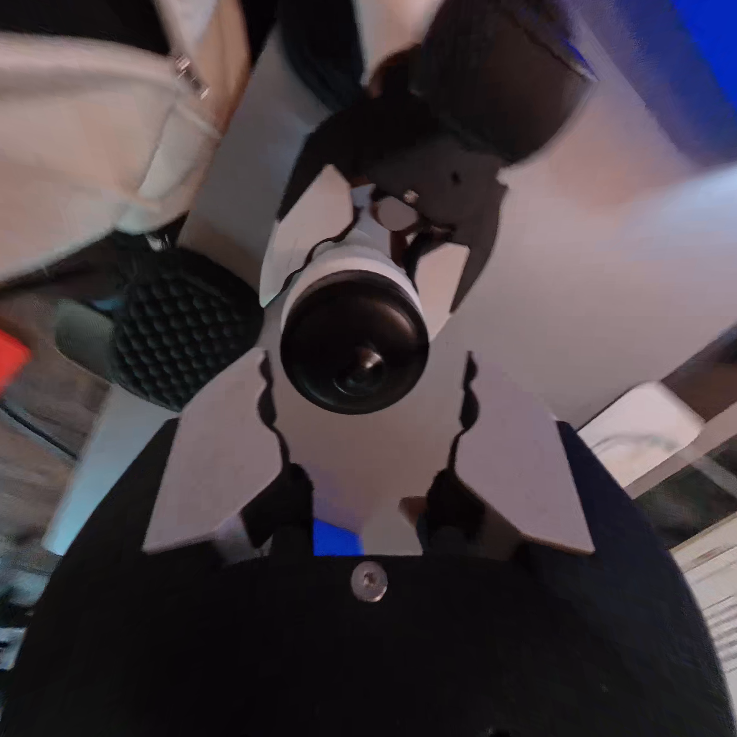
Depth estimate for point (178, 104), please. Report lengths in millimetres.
about 226 millimetres
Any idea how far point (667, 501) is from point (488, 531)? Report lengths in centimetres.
about 193.7 centimetres
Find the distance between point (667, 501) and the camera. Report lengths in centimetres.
about 137.9 centimetres
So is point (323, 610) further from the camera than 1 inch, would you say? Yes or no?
yes
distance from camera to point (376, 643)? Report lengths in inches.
about 1.7 inches
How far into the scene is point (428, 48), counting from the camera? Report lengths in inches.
about 2.8 inches
